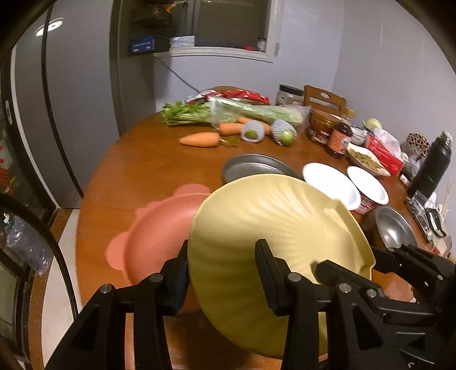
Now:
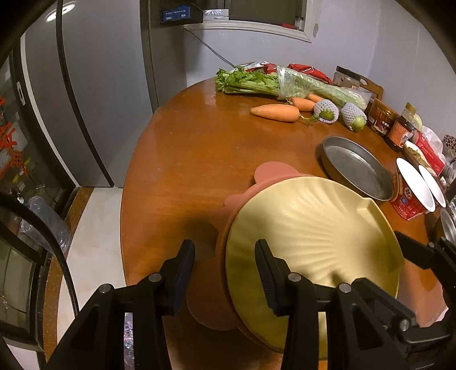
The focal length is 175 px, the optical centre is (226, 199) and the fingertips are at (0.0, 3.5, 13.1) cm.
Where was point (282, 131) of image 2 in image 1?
[204, 155]
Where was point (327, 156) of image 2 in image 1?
[225, 172]
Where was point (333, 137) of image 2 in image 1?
[242, 155]
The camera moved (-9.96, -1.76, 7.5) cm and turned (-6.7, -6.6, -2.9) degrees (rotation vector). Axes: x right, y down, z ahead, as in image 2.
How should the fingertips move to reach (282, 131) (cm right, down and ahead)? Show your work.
Same point in image 1: (204, 155)
Lens distortion: too large to triangulate
Estimated depth ≈ 26.8 cm
Right of the camera ≈ 9.5 cm
Down from the camera ≈ -11.3 cm
From the fingertips = (right, down, depth) − fingertips = (9.5, -11.3, 26.8) − (0.0, 3.5, 13.1) = (9.5, -14.8, 13.7) cm
Would the fingertips close on that exact spot? no
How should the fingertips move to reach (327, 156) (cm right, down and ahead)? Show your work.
Same point in image 1: (225, 172)
Lens distortion: too large to triangulate
Estimated depth ≈ 19.6 cm
Right of the camera ≈ 13.2 cm
Down from the camera ≈ -5.6 cm
From the fingertips = (right, down, depth) − fingertips = (13.2, -5.6, 19.6) − (0.0, 3.5, 13.1) = (13.2, -9.1, 6.5) cm
Would the fingertips close on that exact spot? no
